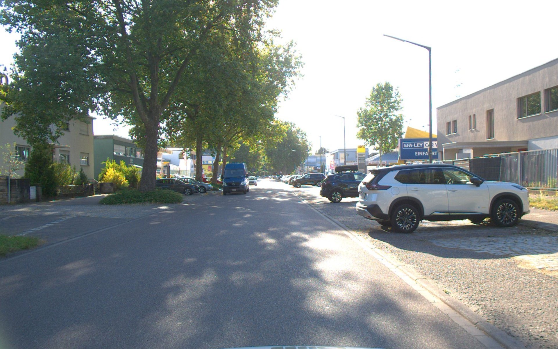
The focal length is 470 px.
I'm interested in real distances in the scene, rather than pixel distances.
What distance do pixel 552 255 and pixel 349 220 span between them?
7.53 m

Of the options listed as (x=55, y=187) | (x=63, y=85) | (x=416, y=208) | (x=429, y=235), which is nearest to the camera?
(x=429, y=235)

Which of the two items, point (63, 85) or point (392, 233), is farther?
point (63, 85)

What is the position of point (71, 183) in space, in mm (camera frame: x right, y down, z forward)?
(-16505, 847, 36518)

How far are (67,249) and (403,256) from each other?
6.62 metres

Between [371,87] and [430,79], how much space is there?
46779mm

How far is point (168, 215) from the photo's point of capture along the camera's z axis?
61.3 ft

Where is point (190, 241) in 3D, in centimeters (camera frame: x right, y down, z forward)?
(-197, 141, 992)

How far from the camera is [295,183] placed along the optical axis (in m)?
60.8

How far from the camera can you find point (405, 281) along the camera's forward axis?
6456mm

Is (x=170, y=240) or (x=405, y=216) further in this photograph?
(x=405, y=216)

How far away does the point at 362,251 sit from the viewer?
8.87 meters

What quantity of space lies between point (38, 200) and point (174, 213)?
1223 centimetres

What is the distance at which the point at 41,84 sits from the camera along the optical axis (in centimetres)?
2110

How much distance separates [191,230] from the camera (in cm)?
1214

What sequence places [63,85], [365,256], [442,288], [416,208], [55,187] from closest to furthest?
[442,288]
[365,256]
[416,208]
[63,85]
[55,187]

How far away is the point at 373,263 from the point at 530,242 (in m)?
3.80

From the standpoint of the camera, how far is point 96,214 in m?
19.2

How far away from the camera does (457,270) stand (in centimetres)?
694

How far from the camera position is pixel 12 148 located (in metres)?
36.4

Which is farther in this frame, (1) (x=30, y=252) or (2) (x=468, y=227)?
(2) (x=468, y=227)

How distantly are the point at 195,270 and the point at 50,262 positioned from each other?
2884 millimetres

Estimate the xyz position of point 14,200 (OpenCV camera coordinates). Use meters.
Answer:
(-15.75, 1.63, 27.47)
